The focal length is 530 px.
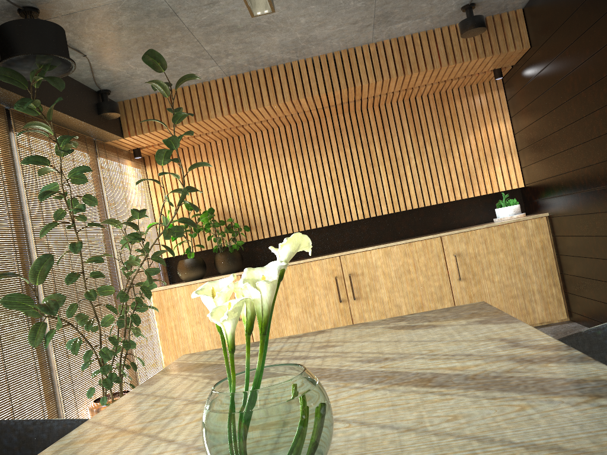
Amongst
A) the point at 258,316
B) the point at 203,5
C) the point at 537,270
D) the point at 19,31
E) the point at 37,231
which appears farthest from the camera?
the point at 537,270

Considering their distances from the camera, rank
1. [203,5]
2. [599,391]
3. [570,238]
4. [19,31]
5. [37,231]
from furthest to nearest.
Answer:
[570,238] > [37,231] > [203,5] > [19,31] > [599,391]

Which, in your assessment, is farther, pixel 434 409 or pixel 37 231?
pixel 37 231

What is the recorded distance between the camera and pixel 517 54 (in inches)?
229

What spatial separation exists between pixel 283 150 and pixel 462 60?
2618mm

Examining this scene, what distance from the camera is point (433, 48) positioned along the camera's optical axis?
574 centimetres

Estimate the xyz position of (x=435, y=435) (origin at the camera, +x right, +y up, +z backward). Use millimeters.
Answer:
(321, -503, -1273)

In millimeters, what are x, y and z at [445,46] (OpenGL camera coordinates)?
(1553, 1981, -5750)

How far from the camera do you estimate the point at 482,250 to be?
6172 millimetres

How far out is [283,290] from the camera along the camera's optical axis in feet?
21.0

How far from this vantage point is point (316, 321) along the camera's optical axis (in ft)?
20.9

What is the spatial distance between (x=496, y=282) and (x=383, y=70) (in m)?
2.77

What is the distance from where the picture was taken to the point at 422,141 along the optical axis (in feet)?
22.5

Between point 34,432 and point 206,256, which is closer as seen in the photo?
point 34,432

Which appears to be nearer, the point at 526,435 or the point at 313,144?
the point at 526,435

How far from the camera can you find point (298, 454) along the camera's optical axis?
1.05 metres

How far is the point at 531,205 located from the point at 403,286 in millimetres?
1978

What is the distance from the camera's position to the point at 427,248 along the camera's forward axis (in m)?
6.24

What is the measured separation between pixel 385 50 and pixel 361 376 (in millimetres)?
4725

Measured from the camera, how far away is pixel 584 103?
15.4 feet

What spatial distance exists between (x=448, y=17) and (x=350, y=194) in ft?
8.01

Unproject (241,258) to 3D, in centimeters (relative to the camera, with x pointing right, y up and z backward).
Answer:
(-79, -39, -674)

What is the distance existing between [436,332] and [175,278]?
5503 millimetres
